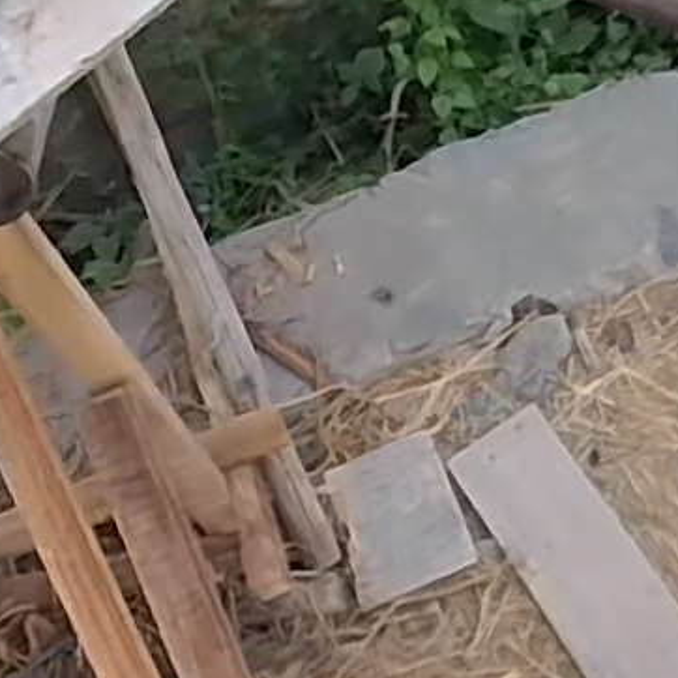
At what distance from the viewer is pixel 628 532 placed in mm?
1481

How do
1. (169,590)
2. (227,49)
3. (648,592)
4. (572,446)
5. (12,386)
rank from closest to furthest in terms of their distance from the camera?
(12,386)
(169,590)
(648,592)
(572,446)
(227,49)

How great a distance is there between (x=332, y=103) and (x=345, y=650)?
135.6 centimetres

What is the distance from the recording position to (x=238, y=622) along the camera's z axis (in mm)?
1483

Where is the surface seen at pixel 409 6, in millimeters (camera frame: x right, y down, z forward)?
(138, -651, 2055)

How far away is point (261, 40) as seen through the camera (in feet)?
7.495

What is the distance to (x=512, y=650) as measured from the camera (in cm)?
144.8

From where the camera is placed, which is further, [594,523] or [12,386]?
[594,523]

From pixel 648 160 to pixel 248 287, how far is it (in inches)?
26.85

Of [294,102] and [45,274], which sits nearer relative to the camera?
[45,274]

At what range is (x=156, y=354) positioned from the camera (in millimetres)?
1669

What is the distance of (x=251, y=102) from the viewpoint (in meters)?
2.320

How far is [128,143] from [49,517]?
2.260 ft

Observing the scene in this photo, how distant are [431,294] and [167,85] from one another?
845 mm

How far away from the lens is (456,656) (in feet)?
4.770

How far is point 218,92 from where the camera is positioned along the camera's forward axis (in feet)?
7.291

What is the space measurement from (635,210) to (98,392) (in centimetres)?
95.5

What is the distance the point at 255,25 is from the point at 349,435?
41.86 inches

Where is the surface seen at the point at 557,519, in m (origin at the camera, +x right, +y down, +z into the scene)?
(0.298, 0.245, 1.500)

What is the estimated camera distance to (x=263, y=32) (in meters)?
2.272

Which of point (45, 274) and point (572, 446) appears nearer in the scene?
point (45, 274)

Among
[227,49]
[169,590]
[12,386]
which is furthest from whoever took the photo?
[227,49]

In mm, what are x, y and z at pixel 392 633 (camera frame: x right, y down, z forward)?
(70, 389, 1466)
